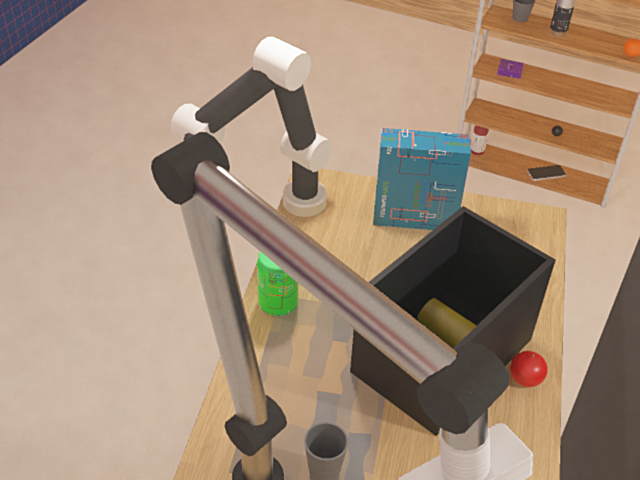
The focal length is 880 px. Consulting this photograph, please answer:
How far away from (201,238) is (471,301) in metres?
0.79

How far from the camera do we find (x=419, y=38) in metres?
4.22

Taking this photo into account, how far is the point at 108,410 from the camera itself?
2.65 meters

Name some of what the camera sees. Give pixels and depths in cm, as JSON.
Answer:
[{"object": "jar", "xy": [275, 288], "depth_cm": 164.5}]

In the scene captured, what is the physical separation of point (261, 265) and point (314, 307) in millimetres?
162

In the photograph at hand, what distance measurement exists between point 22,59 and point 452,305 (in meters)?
2.94

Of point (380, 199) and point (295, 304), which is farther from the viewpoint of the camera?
point (380, 199)

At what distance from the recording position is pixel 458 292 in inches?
68.66

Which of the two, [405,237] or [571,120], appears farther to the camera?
[571,120]

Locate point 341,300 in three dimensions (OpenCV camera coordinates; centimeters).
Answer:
(2.3, 6.4, 93.0)

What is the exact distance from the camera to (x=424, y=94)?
388.4cm

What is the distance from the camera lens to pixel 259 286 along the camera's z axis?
167.2cm

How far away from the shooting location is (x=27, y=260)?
3.08 m

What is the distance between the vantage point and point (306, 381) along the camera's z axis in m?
1.60

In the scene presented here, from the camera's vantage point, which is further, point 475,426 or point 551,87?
point 551,87

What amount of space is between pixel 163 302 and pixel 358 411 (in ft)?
5.03

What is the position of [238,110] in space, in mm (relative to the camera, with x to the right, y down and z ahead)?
(-156, -248, 1681)

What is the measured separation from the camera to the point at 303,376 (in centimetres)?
160.4
